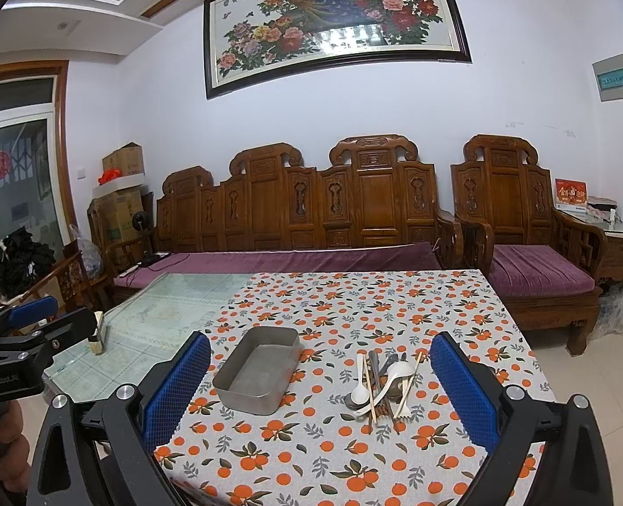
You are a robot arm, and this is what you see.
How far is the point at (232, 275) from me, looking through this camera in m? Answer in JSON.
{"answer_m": 1.1}
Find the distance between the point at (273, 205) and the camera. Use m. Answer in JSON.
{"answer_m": 1.7}
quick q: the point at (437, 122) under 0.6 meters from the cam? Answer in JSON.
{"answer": false}
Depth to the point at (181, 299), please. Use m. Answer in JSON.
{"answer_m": 0.9}
